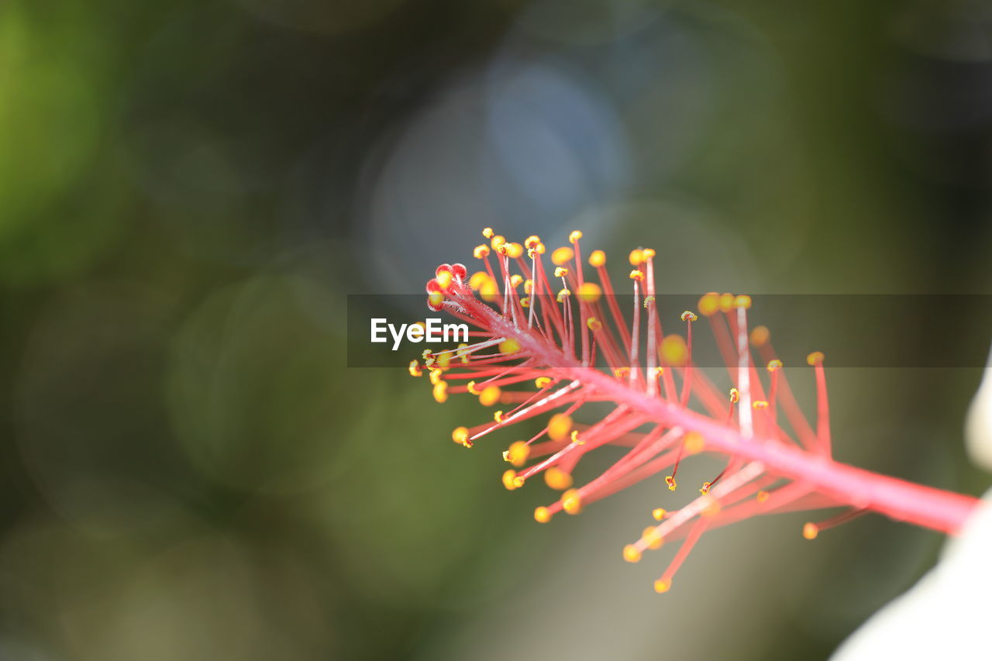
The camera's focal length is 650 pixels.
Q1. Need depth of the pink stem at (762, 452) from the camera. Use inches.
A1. 1.9 in

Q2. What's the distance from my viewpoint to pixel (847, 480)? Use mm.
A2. 48 mm

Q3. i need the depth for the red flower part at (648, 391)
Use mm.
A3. 51 mm

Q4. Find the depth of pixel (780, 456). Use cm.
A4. 4.9 cm

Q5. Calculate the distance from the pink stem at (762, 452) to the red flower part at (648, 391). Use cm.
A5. 1.0 cm

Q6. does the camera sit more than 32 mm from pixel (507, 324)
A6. yes

